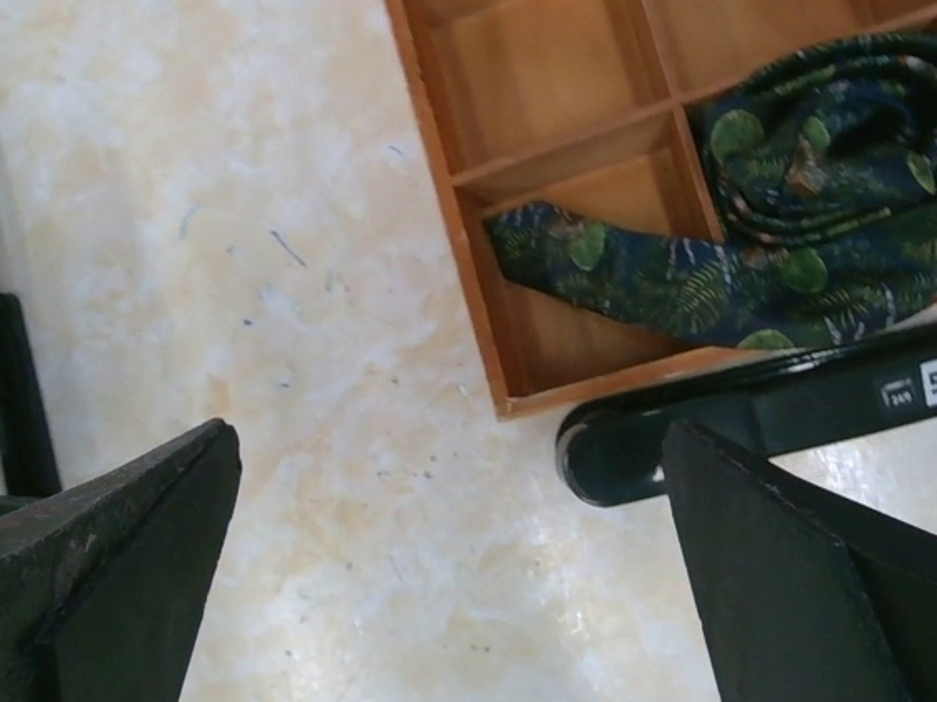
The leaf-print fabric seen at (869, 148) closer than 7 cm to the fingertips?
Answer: no
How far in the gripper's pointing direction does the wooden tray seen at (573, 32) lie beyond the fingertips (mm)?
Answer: 205
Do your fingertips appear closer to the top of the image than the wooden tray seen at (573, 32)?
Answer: no
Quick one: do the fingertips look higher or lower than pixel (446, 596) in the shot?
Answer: higher
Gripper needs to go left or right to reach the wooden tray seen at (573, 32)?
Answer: right
